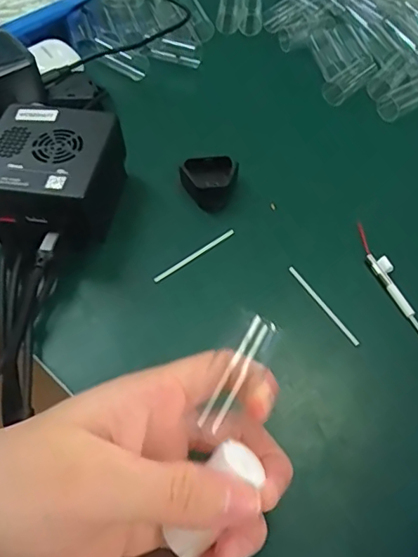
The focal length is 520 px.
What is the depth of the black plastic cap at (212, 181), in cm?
35.1
